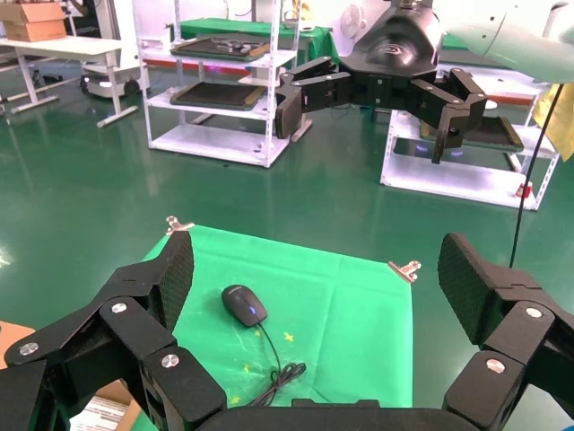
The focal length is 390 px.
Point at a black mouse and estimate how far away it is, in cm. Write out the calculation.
Position in the image: (242, 304)
Endpoints: (226, 287), (260, 322)
Apparent size = √((260 - 226)² + (322 - 287)²) = 49 px
Actual size ≈ 9.9 cm
Depth = focal length × actual size / apparent size = 390 × 9.9 / 49 = 78.8 cm
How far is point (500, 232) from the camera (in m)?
2.11
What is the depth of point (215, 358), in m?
0.68
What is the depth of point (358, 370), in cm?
67.7
